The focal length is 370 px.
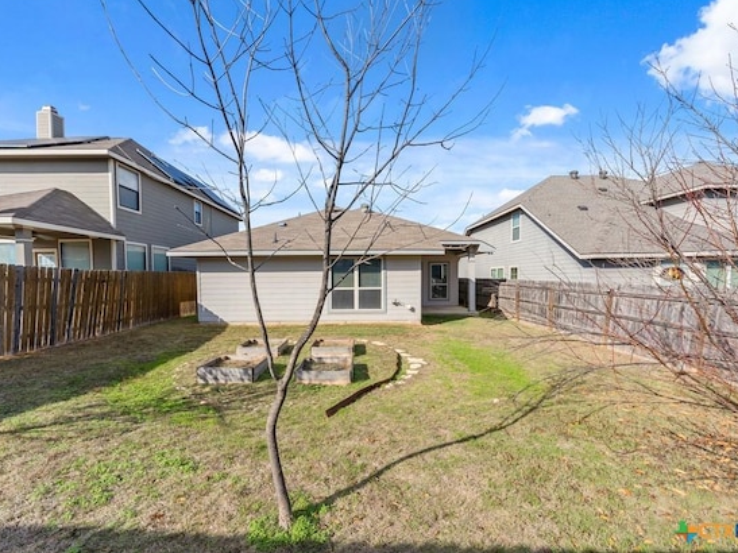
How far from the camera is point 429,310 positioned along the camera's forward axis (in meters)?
14.5

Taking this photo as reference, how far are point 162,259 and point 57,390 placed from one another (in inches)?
419

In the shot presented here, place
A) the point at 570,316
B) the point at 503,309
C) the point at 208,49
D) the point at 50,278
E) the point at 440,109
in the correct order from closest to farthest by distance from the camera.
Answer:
the point at 208,49 → the point at 440,109 → the point at 50,278 → the point at 570,316 → the point at 503,309

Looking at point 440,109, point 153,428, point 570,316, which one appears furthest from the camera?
point 570,316

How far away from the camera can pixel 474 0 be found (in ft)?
11.5

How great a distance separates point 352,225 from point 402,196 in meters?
11.0

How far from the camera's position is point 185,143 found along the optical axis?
9.43ft

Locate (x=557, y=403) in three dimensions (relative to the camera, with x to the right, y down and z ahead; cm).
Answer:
(244, 165, 486)

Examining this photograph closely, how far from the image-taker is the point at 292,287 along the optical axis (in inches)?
463

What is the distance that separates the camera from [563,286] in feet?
31.2

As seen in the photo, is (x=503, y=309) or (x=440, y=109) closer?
(x=440, y=109)

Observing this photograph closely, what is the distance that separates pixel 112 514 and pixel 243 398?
7.91ft

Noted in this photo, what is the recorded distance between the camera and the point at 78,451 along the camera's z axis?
335 centimetres

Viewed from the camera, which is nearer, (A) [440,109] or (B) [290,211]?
(A) [440,109]

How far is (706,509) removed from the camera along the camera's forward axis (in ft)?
9.15

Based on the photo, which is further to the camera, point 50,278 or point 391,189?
point 50,278

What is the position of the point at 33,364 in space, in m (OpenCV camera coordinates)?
(-5.85, 1.53, 6.22)

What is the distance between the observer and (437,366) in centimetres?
674

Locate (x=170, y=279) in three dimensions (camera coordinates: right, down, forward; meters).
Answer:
(-7.22, 0.11, 13.13)

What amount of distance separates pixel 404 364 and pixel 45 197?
11.3 meters

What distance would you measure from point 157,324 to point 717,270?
13019 millimetres

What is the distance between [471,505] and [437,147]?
2675 millimetres

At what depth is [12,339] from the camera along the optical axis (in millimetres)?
6789
